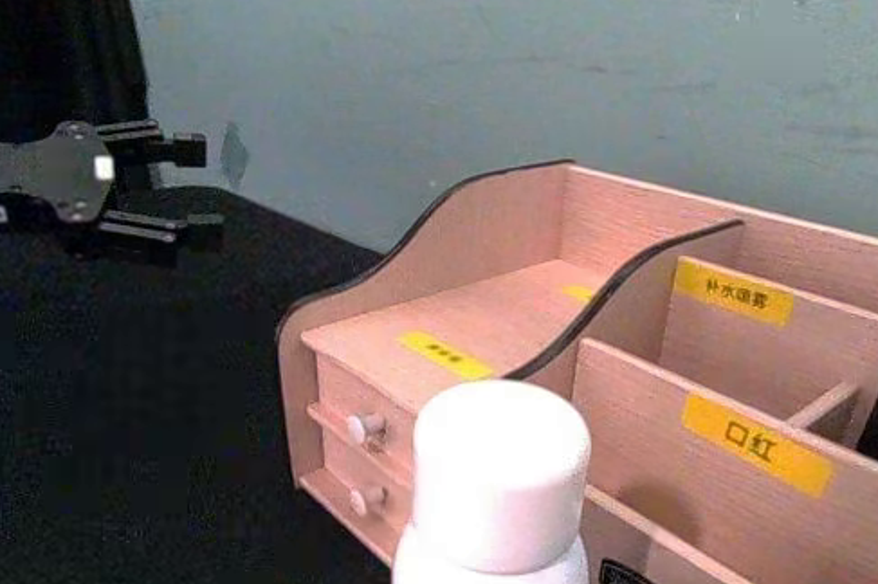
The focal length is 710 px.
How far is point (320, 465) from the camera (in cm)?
35.3
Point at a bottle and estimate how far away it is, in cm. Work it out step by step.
Location: (489, 570)
Endpoints: (394, 577), (587, 580)
Span in the image = sqrt((587 - 394)**2 + (580 - 577)**2) = 193 px
True span ~ 4.1 cm
Distance from the camera = focal length * true span / span in the image = 710 * 4.1 / 193 = 15.1 cm
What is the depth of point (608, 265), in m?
0.39
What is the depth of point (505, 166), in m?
0.53
